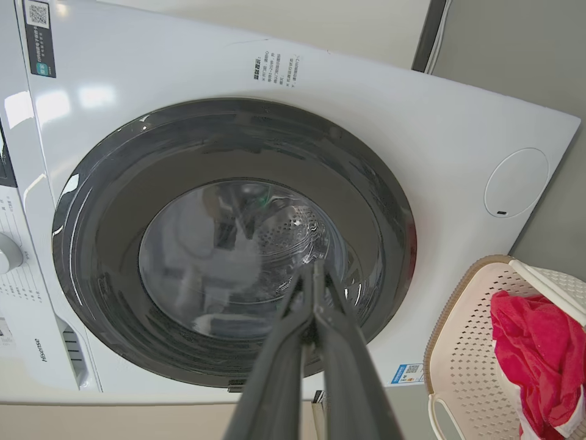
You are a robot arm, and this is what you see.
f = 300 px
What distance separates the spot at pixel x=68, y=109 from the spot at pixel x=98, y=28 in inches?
3.7 inches.
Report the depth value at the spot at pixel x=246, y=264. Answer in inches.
19.6 inches.
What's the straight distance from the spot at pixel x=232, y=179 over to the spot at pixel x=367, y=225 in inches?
7.3 inches.
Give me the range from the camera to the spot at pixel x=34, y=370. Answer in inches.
21.2 inches.
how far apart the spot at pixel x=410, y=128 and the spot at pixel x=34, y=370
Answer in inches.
29.1 inches.
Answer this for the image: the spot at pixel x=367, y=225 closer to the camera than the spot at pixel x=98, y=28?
No.
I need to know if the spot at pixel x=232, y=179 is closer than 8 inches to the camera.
No.
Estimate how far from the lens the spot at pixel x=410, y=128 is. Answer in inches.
14.5 inches.
